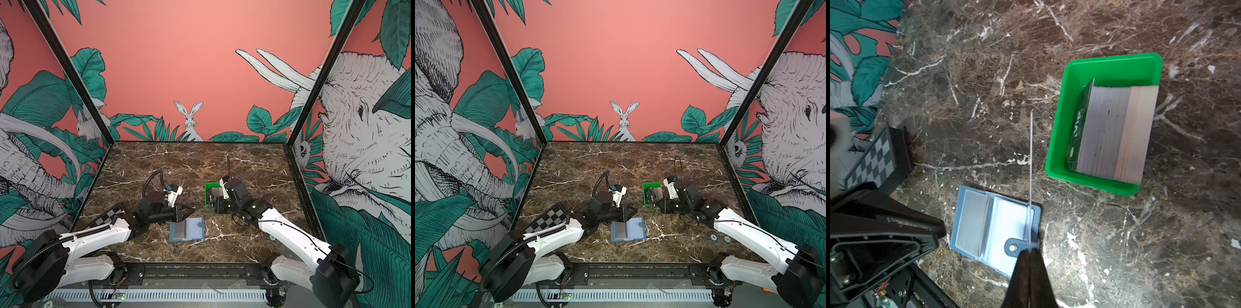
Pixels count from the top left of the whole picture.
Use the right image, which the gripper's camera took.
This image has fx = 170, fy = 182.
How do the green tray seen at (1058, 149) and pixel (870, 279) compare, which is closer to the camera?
pixel (870, 279)
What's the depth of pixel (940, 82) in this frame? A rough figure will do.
approx. 0.39 m
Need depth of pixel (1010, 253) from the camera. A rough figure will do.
approx. 0.21 m
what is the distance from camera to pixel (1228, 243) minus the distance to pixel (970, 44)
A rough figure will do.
approx. -0.20 m
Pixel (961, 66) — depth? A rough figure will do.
approx. 0.36 m
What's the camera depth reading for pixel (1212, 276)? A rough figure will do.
approx. 0.16 m
